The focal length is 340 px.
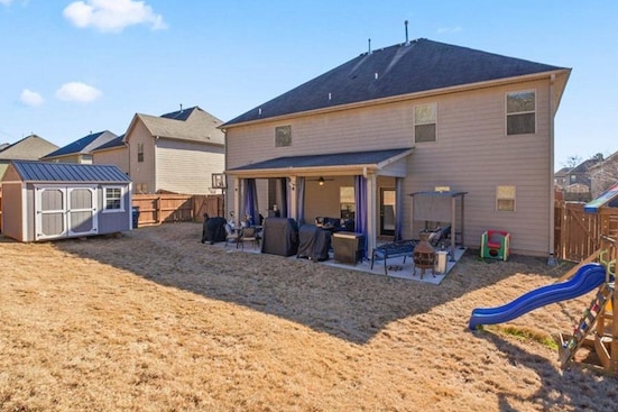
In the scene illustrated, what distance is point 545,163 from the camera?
963 cm

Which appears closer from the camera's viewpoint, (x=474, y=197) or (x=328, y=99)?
(x=474, y=197)

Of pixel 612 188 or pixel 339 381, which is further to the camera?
pixel 612 188

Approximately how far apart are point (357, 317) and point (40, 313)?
4.66m

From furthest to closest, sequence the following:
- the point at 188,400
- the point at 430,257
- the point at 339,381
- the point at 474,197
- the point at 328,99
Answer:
the point at 328,99, the point at 474,197, the point at 430,257, the point at 339,381, the point at 188,400

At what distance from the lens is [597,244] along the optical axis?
9146 mm

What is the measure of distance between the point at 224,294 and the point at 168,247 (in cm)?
606

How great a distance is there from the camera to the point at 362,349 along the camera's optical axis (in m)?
4.43

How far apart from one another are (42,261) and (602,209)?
1176 centimetres

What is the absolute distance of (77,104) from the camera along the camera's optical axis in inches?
930

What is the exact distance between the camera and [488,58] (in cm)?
1127

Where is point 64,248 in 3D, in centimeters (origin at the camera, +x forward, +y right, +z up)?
(1085, -788, -137)

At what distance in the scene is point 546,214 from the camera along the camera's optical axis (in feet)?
31.7

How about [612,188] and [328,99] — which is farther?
[328,99]

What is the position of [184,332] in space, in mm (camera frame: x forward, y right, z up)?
(4502, -1652, -1680)

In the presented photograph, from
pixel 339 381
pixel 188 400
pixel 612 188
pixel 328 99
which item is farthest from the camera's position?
pixel 328 99

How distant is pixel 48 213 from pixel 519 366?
542 inches

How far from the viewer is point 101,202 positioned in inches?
508

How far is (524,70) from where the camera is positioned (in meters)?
9.83

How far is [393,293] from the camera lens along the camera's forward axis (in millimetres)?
6881

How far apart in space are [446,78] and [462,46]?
2783 mm

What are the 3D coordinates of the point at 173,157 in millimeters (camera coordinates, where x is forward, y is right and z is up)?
(22630, -9065, 3212)

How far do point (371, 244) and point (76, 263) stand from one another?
777cm
